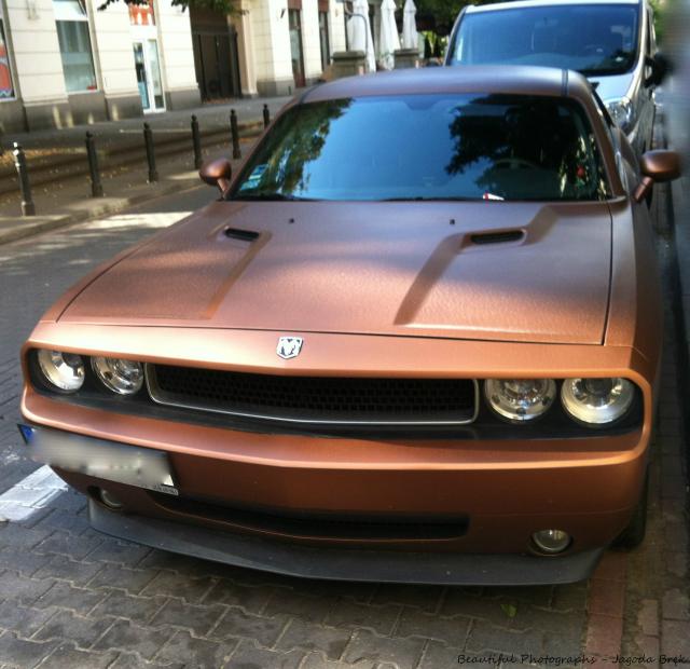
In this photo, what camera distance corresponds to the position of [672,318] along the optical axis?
571 cm

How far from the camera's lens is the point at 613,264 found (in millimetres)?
2879

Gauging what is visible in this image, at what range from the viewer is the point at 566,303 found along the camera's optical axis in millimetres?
2584

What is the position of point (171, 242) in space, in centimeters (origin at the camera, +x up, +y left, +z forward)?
(37, 70, 354)

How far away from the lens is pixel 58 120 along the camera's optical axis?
2281 centimetres

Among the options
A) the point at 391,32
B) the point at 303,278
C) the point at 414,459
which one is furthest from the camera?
the point at 391,32

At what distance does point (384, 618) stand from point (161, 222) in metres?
8.70

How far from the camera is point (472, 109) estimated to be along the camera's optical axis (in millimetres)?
4098

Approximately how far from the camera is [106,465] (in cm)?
279

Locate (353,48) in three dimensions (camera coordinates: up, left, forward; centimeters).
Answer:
(868, -25, 2673)

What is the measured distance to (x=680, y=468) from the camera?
384cm

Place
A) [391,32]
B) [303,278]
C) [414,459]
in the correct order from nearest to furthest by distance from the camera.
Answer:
[414,459]
[303,278]
[391,32]

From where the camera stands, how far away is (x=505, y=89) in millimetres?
4160

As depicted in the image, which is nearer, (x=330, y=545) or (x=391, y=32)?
(x=330, y=545)

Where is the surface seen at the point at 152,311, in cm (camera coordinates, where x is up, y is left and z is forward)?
(7, 62, 283)

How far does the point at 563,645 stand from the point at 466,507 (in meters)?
0.60

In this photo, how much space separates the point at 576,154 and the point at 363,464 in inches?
80.3

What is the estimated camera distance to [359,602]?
2.93 m

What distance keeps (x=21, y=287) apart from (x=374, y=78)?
4624 millimetres

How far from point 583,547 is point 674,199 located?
7.09 m

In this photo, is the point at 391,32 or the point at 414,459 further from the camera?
the point at 391,32

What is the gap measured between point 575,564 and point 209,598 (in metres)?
1.23

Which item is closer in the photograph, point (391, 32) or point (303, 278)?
point (303, 278)
